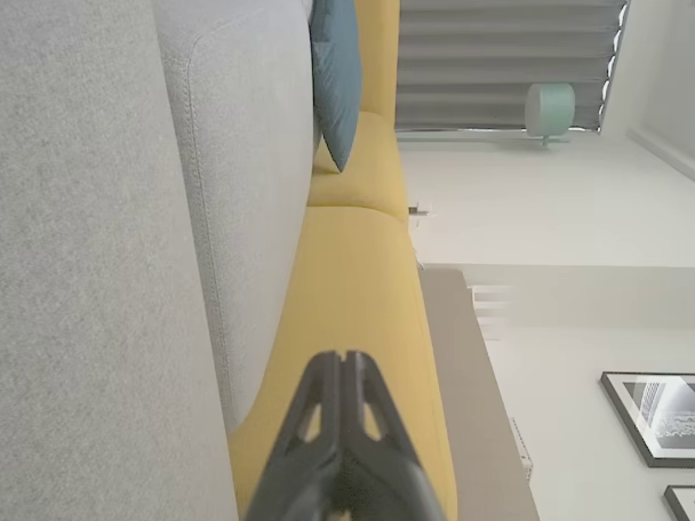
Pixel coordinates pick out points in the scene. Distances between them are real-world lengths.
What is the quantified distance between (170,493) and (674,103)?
12.780 ft

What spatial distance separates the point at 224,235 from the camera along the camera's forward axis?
0.661 meters

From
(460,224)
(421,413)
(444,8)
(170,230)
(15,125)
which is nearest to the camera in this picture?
(15,125)

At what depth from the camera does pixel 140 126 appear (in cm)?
32.8

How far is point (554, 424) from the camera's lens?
1.723m

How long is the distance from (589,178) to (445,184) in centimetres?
78.1

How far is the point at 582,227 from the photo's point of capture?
95.61 inches

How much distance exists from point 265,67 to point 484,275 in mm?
1459

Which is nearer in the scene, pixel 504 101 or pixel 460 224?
pixel 460 224

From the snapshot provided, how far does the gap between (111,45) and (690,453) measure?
6.015ft

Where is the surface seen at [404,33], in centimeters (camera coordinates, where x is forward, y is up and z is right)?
(359.9, 139.2, 34.7)

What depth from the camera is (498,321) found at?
2.189m

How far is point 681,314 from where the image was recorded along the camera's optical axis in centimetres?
218.7

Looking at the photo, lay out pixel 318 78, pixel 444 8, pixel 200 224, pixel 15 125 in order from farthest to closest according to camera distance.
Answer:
pixel 444 8
pixel 318 78
pixel 200 224
pixel 15 125

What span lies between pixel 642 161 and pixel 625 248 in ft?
4.377

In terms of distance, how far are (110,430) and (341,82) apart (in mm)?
1598

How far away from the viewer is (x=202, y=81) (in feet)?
1.960

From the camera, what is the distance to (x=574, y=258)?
2.159m

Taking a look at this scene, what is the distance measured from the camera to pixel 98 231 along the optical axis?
26.2 cm

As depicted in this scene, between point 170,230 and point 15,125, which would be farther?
point 170,230

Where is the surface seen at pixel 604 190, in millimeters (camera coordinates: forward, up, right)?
(2865, 350, 1289)

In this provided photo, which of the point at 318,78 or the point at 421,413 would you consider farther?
the point at 318,78

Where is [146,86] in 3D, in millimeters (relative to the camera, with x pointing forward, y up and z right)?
(351, 106, -123)
